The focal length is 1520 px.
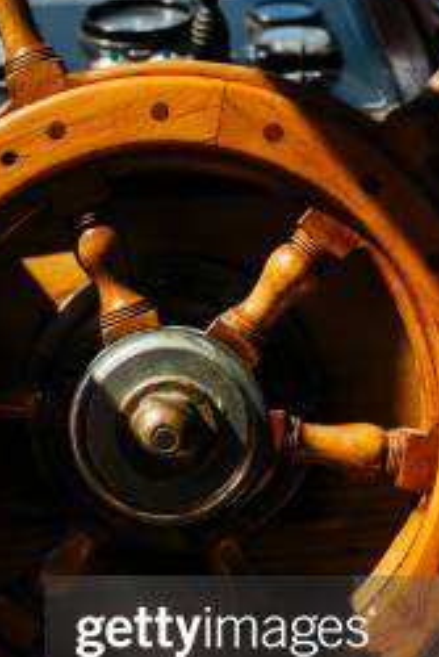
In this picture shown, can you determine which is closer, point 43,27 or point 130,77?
point 130,77

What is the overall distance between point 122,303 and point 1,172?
0.39ft

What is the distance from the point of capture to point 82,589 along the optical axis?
106cm

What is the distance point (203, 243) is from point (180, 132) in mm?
298

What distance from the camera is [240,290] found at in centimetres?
124

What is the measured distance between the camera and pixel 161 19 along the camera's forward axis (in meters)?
1.43

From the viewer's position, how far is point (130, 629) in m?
1.08

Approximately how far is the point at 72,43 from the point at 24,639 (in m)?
0.64

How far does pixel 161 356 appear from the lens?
38.8 inches

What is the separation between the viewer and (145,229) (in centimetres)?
128

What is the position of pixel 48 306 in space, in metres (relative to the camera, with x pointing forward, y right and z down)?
(1.29, -0.14, -0.02)

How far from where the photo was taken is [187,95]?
3.24 feet

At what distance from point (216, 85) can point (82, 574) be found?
0.35 metres

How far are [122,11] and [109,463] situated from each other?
60cm

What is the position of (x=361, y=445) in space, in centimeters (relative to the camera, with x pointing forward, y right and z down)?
(102, 9, 8)

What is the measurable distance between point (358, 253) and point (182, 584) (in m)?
0.36

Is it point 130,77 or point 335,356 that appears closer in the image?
point 130,77

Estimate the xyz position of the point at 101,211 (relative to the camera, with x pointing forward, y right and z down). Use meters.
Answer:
(1.05, -0.08, -0.08)

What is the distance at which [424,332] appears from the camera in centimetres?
101

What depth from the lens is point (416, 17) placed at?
1.51 meters
